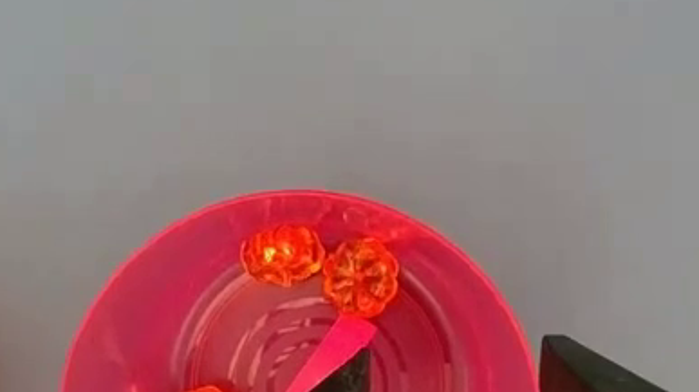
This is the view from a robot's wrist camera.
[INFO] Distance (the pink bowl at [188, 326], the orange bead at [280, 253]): 41 millimeters
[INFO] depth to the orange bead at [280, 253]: 162 millimeters
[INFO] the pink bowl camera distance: 178 millimeters
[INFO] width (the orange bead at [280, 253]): 22 millimeters
